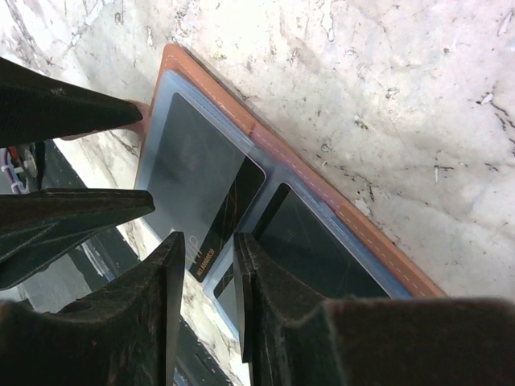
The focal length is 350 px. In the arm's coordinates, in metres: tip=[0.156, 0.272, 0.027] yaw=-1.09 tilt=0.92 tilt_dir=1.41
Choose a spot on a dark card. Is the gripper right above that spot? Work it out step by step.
Dark card: pixel (205, 181)
Where the gripper would land: (228, 230)
Error right in the picture ≈ -0.014 m
Error up in the picture ≈ 0.019 m
Picture right, in the arm's axes = (cos(yaw), sin(yaw)) = (cos(-1.09), sin(-1.09)) = (0.462, -0.887)
Picture up, in the arm's axes = (-sin(yaw), cos(yaw)) = (0.887, 0.462)
Move = error right × picture right + error up × picture up = -0.014 × (0.462, -0.887) + 0.019 × (0.887, 0.462) = (0.010, 0.021) m
Goal = tip + move = (0.156, 0.272) + (0.010, 0.021) = (0.166, 0.293) m
Distance to move = √(0.010² + 0.021²) = 0.023 m
Lined up (within 0.02 m)? 0.023 ≥ 0.02, so no
